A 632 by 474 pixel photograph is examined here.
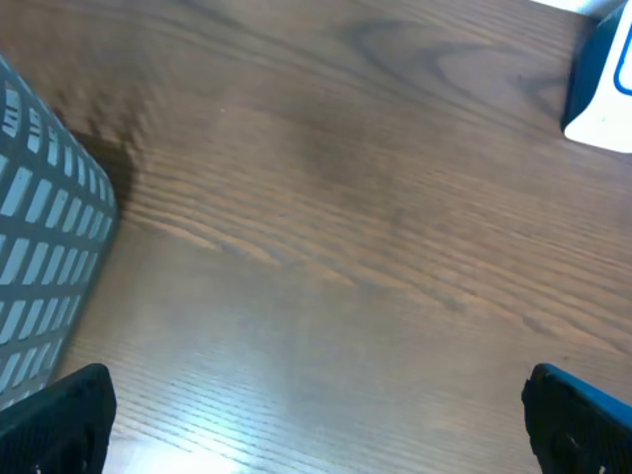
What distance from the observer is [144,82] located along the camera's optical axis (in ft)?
1.41

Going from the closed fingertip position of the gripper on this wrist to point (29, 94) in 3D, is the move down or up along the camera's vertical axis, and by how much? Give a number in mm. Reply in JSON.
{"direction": "up", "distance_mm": 108}

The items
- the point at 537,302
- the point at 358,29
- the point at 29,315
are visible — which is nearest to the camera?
the point at 29,315

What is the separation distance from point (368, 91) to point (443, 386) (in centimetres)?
30.2

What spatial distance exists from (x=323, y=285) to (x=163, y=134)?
0.22 m

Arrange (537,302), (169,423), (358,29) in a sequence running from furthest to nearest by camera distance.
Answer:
(358,29) → (537,302) → (169,423)

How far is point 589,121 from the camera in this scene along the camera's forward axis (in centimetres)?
41.5

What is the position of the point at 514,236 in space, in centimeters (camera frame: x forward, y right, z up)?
(42.9, 19.9, 0.1)

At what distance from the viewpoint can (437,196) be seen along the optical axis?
0.43 meters

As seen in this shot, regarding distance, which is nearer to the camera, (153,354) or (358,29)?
(153,354)

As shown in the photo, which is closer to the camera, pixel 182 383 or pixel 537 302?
pixel 182 383

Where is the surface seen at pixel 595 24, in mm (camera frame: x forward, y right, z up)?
(472, 311, 237)

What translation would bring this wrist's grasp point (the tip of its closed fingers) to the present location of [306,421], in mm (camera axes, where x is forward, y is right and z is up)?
(295, -8, -136)

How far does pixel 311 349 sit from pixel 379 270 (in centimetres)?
10.0

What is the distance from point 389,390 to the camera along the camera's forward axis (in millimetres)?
399

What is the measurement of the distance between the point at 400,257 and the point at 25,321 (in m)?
0.31

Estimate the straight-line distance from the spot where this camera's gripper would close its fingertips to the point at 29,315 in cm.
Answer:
24.9

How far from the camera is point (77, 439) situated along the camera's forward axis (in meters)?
0.09

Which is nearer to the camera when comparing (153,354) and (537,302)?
(153,354)

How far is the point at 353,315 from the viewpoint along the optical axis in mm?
408

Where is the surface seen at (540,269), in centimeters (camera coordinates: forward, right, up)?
(42.6, 22.4, -3.2)

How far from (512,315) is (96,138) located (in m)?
0.44

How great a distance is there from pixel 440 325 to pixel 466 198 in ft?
0.43

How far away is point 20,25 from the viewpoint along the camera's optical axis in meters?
0.43

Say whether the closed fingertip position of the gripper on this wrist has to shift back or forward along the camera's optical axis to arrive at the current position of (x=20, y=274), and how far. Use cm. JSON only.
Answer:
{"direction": "forward", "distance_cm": 14.5}

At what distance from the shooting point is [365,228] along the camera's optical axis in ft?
1.38

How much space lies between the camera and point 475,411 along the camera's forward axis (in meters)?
0.40
